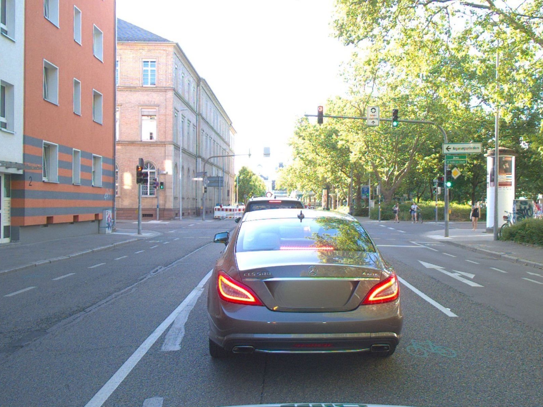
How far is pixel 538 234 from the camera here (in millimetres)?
18857

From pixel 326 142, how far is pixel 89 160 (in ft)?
145

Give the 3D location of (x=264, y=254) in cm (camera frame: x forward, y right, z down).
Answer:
(457, -6, 41)

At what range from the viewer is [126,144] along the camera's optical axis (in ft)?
146

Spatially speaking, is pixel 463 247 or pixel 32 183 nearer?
pixel 32 183

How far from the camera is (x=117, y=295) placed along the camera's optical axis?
31.7ft

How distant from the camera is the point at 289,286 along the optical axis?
4.55 meters

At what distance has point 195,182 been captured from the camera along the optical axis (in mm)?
56300

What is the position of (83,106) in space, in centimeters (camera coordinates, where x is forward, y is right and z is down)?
(2328, -786, -388)

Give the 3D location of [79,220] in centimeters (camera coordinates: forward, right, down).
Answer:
(2298, -792, 67)

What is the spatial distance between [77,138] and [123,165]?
22337 mm

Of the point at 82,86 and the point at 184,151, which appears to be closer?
the point at 82,86

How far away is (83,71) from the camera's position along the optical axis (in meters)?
23.2

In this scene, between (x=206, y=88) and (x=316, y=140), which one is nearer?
(x=206, y=88)

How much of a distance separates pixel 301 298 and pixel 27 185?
52.5 ft

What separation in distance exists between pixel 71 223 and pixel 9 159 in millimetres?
5799

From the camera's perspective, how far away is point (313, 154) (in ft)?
240

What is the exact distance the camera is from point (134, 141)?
44528 mm

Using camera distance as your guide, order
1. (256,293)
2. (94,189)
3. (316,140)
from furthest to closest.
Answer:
(316,140), (94,189), (256,293)

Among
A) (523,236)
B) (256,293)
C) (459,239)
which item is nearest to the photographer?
(256,293)

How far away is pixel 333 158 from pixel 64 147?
47.4 meters

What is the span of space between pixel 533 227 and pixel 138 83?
33717mm

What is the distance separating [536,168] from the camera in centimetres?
4983
